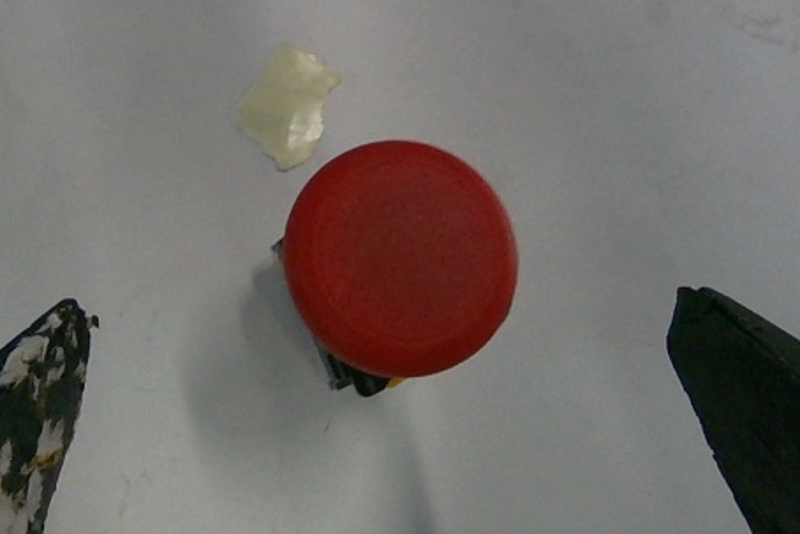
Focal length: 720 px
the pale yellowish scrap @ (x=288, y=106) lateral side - left
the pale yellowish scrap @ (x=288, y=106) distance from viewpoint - 0.19 meters
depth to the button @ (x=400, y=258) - 0.11 meters
